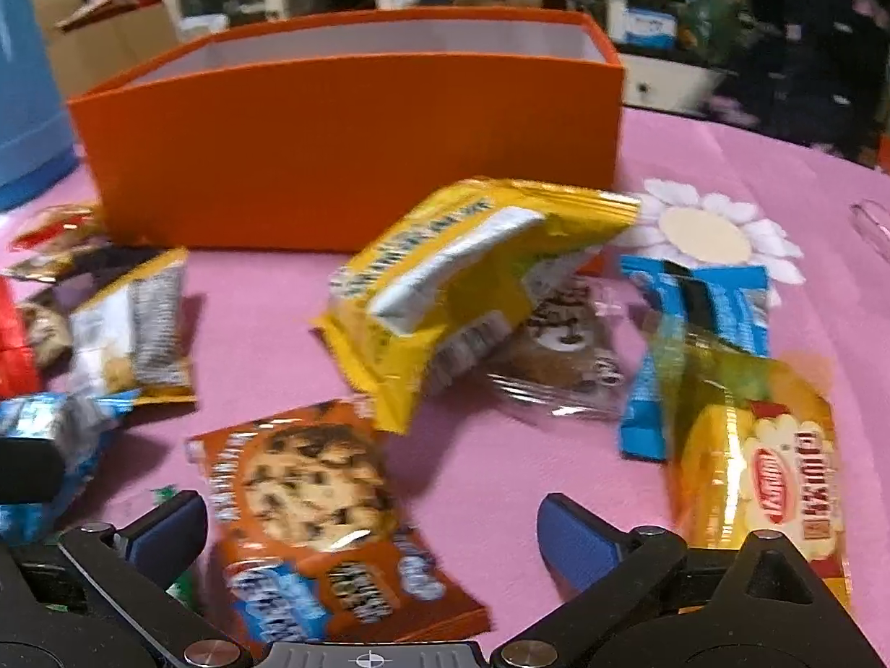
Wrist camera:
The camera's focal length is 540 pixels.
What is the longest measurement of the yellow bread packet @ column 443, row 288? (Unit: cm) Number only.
9.6
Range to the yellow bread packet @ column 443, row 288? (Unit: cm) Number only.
16.0
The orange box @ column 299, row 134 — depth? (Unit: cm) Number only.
22.8
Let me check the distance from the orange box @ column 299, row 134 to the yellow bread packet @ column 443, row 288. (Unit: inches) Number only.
4.7
